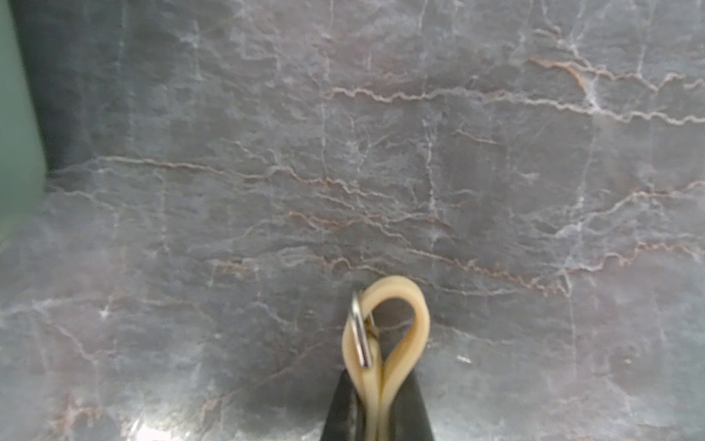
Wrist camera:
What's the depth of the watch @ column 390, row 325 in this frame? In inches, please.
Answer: 4.0 inches.
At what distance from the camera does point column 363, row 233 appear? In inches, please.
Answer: 3.9 inches.
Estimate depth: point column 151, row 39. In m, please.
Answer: 0.092 metres.
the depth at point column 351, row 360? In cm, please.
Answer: 9.2 centimetres.
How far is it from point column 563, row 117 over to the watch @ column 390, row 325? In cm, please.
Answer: 7.0 centimetres.
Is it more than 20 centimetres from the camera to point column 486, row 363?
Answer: No.
